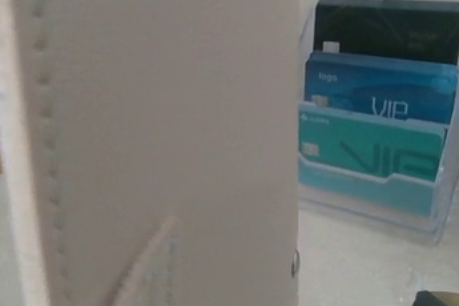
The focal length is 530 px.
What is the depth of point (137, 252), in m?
0.082
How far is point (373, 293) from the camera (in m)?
0.303
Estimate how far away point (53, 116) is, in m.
0.066
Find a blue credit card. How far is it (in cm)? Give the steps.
Location: (382, 87)
Opposite edges: (377, 116), (383, 57)
Size in pixels = √((383 − 377)² + (116 − 57)²) = 59 px
Actual size ≈ 3.5 cm
Distance = focal length × actual size / size in pixels = 530 × 3.5 / 59 = 31.4 cm
